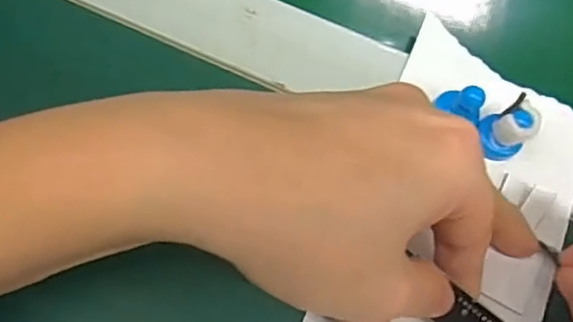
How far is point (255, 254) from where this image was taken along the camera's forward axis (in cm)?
15.6

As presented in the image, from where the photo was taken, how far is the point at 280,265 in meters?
0.159

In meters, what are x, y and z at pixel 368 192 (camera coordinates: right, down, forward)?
(0.020, 0.008, 0.159)

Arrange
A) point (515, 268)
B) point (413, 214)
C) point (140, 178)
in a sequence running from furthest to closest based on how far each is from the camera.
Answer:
point (515, 268), point (413, 214), point (140, 178)

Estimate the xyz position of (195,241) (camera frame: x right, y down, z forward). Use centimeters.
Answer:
(-2.3, 2.0, 15.4)

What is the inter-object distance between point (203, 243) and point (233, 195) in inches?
0.60

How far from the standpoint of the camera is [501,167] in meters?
0.267

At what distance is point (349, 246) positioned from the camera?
0.160m

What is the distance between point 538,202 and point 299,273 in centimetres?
13.5

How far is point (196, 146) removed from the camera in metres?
0.148

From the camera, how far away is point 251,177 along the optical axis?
0.152 meters

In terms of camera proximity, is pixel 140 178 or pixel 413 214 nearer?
pixel 140 178

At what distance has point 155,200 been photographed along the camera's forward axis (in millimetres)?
146

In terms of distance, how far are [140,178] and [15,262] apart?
40 millimetres

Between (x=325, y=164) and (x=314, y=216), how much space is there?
0.013 metres

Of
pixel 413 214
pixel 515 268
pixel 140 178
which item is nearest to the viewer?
pixel 140 178

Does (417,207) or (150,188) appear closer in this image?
(150,188)

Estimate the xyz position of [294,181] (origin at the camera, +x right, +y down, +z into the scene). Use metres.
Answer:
(0.001, 0.005, 0.154)

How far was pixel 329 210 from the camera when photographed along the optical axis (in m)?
0.157

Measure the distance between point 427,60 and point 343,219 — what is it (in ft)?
0.447

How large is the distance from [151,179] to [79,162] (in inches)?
0.79

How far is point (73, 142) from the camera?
0.152 m

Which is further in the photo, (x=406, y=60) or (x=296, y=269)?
(x=406, y=60)
